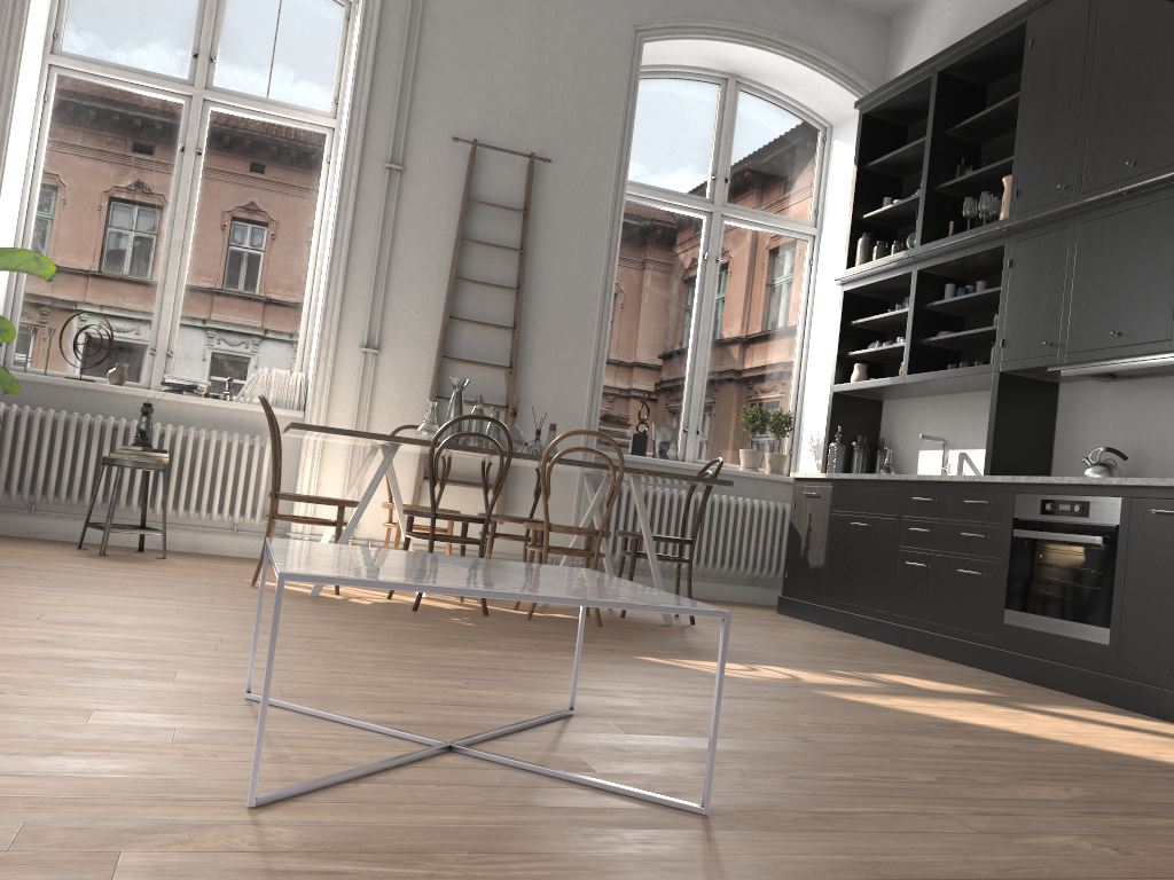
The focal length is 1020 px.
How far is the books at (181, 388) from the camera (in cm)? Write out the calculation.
Endpoints: (161, 386), (207, 389)
Actual span ≈ 28.1 cm
Span in pixels = √((207 − 161)² + (389 − 386)²) = 46 px
Distance = focal length × actual span / span in pixels = 1020 × 28.1 / 46 = 623.1 cm
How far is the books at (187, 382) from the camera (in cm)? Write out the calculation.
Endpoints: (162, 381), (207, 384)
Actual span ≈ 28.0 cm
Span in pixels = √((207 − 162)² + (384 − 381)²) = 45 px
Distance = focal length × actual span / span in pixels = 1020 × 28.0 / 45 = 634.7 cm
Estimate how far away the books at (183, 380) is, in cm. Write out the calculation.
Endpoints: (162, 379), (210, 381)
Actual span ≈ 29.2 cm
Span in pixels = √((210 − 162)² + (381 − 379)²) = 48 px
Distance = focal length × actual span / span in pixels = 1020 × 29.2 / 48 = 620.5 cm
